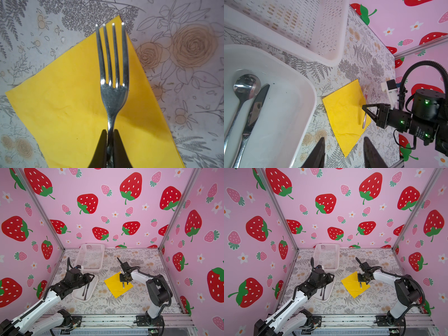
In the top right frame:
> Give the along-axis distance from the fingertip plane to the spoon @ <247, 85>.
~9.5 centimetres
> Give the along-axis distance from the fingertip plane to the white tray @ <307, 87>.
~12.9 centimetres
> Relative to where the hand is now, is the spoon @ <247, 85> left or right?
left
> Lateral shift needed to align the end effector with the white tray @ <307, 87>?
8.1 centimetres left
